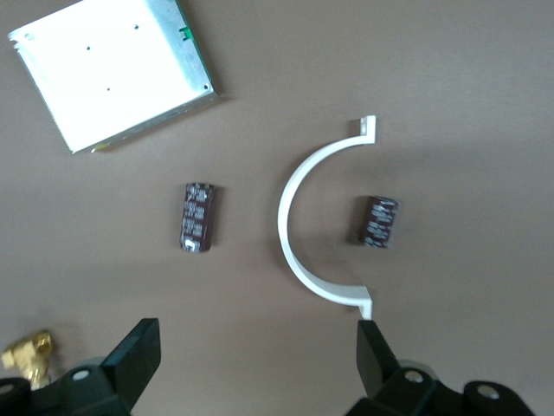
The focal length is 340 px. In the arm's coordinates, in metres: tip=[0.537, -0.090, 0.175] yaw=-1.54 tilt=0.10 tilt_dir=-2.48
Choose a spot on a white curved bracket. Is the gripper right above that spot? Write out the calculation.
White curved bracket: pixel (349, 295)
Going straight down, the gripper lands at: (259, 243)
Error right in the picture ~ 0.089 m
Error up in the picture ~ -0.053 m
Picture right, in the arm's axes = (cos(yaw), sin(yaw)) = (cos(-1.54), sin(-1.54)) = (0.031, -1.000)
Picture up, in the arm's axes = (-sin(yaw), cos(yaw)) = (1.000, 0.031)
Move = error right * picture right + error up * picture up = 0.089 * (0.031, -1.000) + (-0.053) * (1.000, 0.031) = (-0.050, -0.091) m
Goal = tip + move = (0.537, -0.090) + (-0.050, -0.091) = (0.487, -0.181) m
Distance to move = sqrt((-0.050)**2 + (-0.091)**2) = 0.104 m
Lined up (within 0.02 m)? 0.104 >= 0.02, so no
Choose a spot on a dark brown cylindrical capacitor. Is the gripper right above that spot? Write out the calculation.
Dark brown cylindrical capacitor: pixel (199, 212)
Going straight down, the gripper lands at: (259, 243)
Error right in the picture ~ -0.053 m
Error up in the picture ~ 0.039 m
Picture right, in the arm's axes = (cos(yaw), sin(yaw)) = (cos(-1.54), sin(-1.54)) = (0.031, -1.000)
Picture up, in the arm's axes = (-sin(yaw), cos(yaw)) = (1.000, 0.031)
Move = error right * picture right + error up * picture up = -0.053 * (0.031, -1.000) + 0.039 * (1.000, 0.031) = (0.037, 0.054) m
Goal = tip + move = (0.537, -0.090) + (0.037, 0.054) = (0.574, -0.036) m
Distance to move = sqrt(0.037**2 + 0.054**2) = 0.065 m
Lined up (within 0.02 m)? 0.065 >= 0.02, so no
